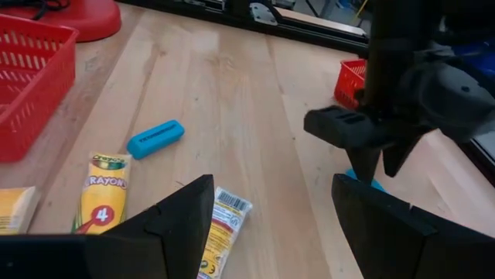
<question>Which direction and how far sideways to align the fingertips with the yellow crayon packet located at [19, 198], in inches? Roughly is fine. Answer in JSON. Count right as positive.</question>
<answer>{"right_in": -7}</answer>
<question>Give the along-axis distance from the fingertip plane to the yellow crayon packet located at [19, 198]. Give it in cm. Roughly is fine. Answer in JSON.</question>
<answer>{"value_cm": 5}</answer>
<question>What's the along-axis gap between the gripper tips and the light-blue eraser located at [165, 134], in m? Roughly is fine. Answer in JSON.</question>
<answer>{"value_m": 0.15}</answer>
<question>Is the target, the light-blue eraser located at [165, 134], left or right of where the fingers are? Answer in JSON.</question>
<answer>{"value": "left"}</answer>
